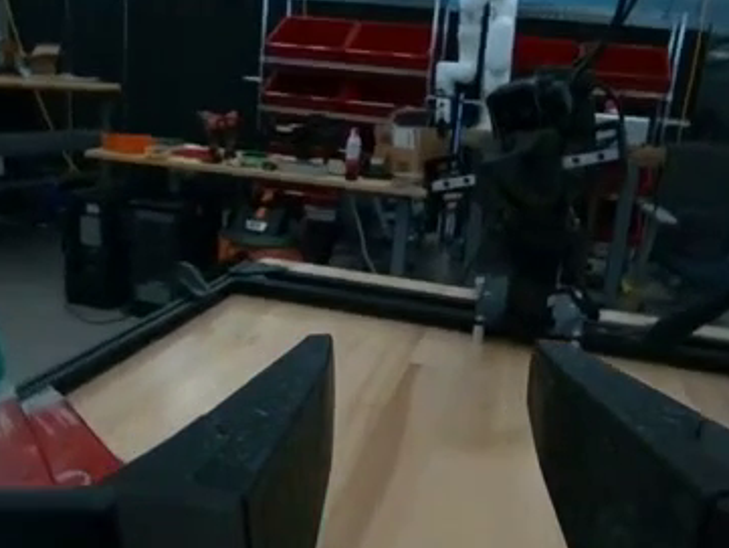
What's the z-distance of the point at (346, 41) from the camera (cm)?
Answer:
379.1
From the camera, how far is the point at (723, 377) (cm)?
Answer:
71.4
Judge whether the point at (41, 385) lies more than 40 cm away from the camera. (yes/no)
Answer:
Yes.
